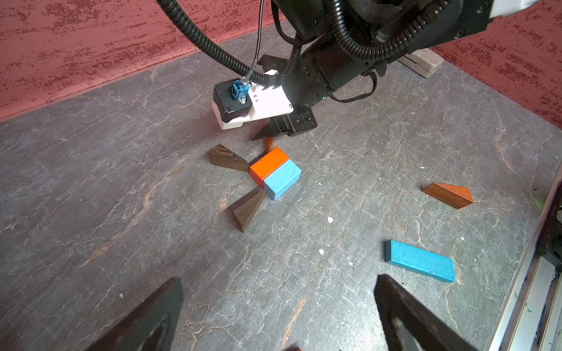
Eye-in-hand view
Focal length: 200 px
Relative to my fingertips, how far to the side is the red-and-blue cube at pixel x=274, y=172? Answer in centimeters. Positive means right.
-0.6
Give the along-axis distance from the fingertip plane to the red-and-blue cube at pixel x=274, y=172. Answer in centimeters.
21.2
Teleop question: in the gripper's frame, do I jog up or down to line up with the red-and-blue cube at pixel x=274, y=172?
down
